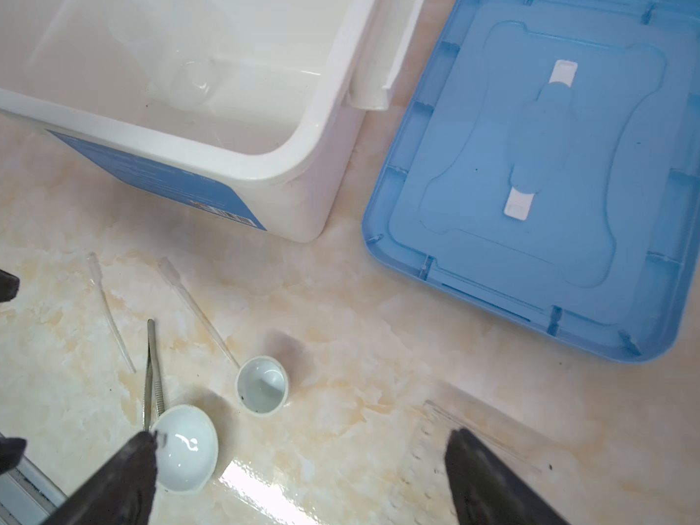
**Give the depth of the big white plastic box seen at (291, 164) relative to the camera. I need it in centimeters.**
About 15.5 centimeters.

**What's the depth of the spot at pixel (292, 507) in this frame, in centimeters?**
About 26.8 centimeters.

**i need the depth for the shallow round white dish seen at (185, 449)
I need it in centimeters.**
About 27.5 centimeters.

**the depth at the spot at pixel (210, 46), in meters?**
About 0.382 meters.

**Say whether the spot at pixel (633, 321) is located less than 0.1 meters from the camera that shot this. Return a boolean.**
False

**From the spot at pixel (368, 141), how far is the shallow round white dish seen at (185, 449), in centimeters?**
About 32.8 centimeters.

